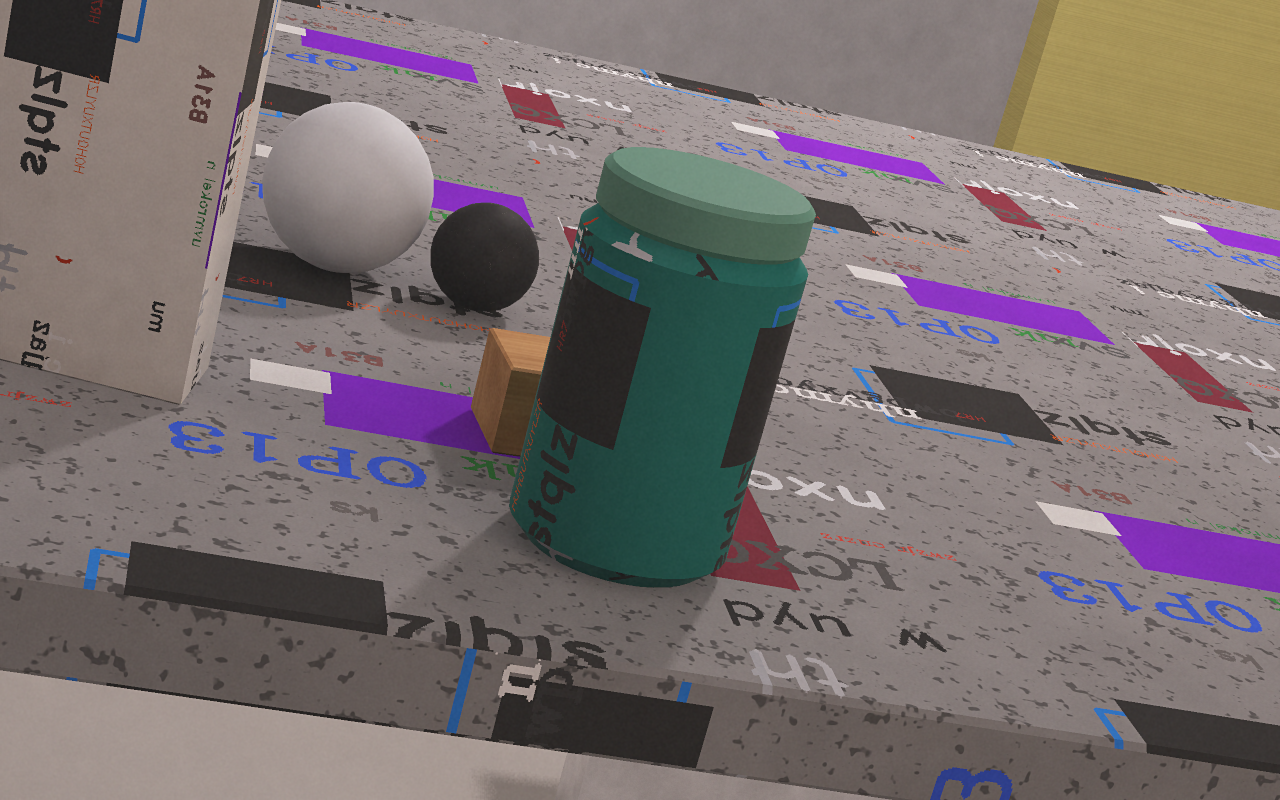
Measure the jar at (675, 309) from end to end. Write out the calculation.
Actual size ≈ 13.0 cm
Edge pixels: (599, 578), (719, 160)
Apparent size = √((719 − 599)² + (578 − 160)²) = 435 px
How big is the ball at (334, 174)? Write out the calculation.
Actual size ≈ 6.5 cm
Edge pixels: (287, 126), (408, 248)
Apparent size = √((408 − 287)² + (248 − 126)²) = 172 px
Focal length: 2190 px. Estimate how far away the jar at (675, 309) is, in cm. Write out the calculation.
Depth = focal length × actual size / apparent size = 2190 × 13.0 / 435 = 65.4 cm
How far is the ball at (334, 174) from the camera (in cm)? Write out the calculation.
Depth = focal length × actual size / apparent size = 2190 × 6.5 / 172 = 82.8 cm
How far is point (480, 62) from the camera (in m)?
1.335
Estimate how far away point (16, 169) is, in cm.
67.1
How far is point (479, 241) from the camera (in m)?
0.839
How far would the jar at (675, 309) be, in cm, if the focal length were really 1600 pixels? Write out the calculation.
Depth = focal length × actual size / apparent size = 1600 × 13.0 / 435 = 47.8 cm
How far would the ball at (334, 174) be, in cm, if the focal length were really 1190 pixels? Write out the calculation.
Depth = focal length × actual size / apparent size = 1190 × 6.5 / 172 = 45.0 cm
